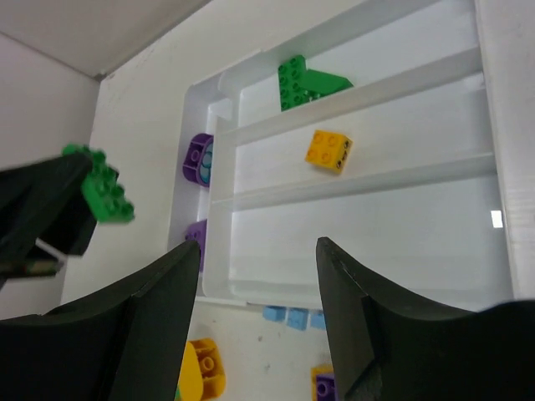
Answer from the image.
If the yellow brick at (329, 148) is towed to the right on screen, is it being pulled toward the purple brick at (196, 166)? no
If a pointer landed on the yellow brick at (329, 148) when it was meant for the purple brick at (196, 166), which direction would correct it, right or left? left
